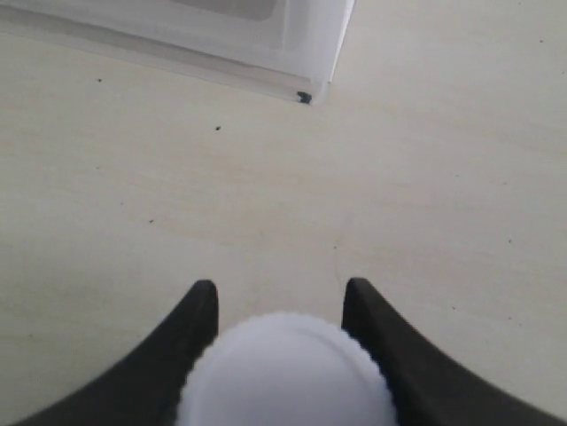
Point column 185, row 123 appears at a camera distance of 0.22m.
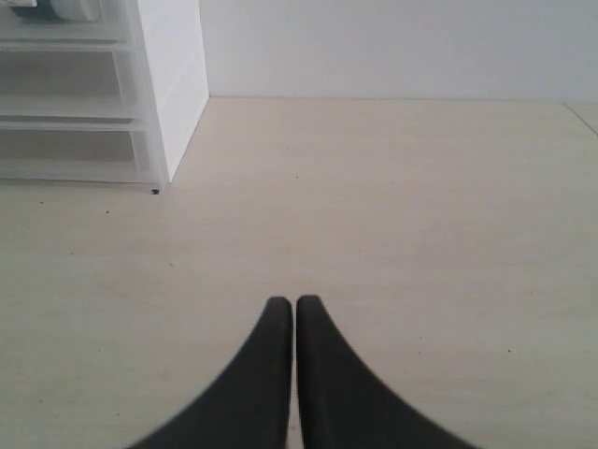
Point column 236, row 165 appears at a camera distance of 0.52m.
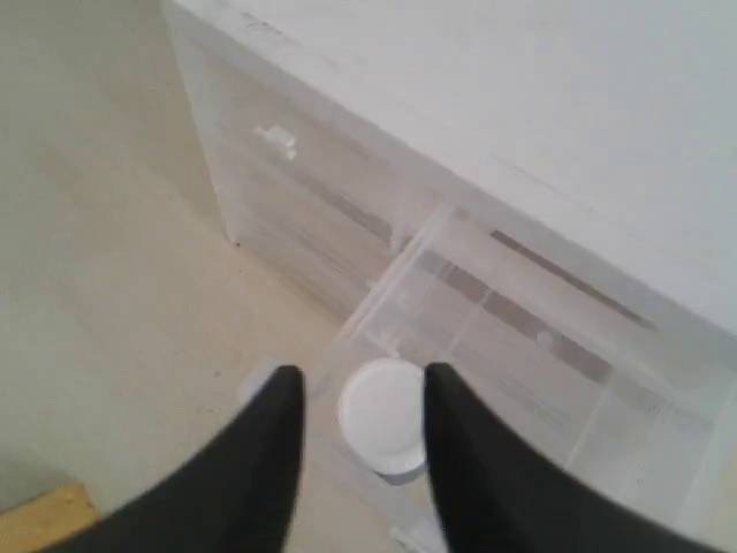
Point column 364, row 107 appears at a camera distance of 0.26m.
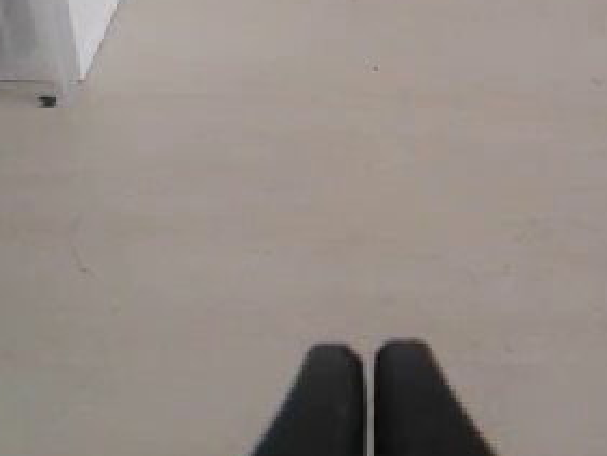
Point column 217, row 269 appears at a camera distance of 0.39m.
